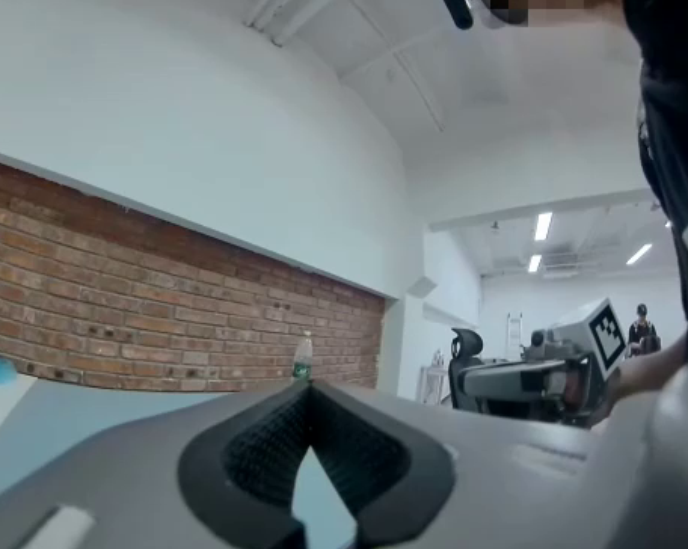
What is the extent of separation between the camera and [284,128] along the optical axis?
3.408 ft

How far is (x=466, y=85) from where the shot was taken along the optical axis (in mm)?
1624

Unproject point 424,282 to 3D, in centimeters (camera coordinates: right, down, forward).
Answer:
(67.9, 6.9, 190.1)

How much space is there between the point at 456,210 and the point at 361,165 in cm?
88.6

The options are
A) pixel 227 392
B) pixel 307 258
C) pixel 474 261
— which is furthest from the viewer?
pixel 474 261

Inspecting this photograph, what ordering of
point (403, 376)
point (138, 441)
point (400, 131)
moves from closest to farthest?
point (138, 441) → point (403, 376) → point (400, 131)

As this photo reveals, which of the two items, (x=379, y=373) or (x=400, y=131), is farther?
(x=400, y=131)

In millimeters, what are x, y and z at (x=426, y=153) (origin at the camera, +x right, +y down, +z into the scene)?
(847, -1206, 2115)

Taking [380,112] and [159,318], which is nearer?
[159,318]

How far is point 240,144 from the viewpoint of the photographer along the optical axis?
2.753 ft

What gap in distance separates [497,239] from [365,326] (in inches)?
146.93

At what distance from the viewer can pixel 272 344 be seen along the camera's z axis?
105.5 centimetres

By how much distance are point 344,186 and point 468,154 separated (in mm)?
1310

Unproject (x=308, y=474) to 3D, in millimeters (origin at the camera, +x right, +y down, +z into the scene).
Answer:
(-71, 493, 450)

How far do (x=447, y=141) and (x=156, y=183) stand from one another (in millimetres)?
2376

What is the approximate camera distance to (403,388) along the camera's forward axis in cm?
175.6

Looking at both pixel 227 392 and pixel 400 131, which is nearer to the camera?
pixel 227 392

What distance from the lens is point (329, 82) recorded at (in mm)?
1407

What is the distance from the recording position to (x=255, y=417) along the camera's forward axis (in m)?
0.071

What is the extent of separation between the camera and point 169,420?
0.058m

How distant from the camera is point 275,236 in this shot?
37.83 inches

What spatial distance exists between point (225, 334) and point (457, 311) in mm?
3506

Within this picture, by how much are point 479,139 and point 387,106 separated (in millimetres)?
879
